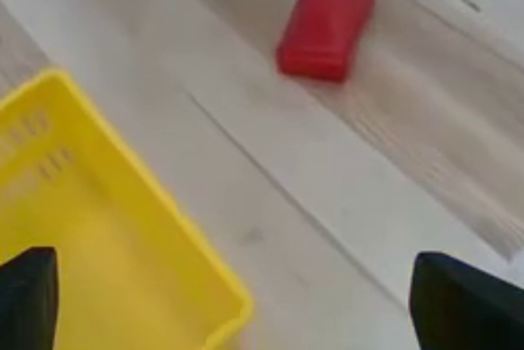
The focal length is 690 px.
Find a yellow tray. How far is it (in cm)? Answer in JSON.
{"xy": [30, 182], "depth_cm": 34.0}
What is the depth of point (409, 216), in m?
0.30
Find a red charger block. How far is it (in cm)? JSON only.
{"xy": [333, 7], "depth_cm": 34.7}
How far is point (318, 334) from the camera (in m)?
0.28
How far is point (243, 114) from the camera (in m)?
0.35
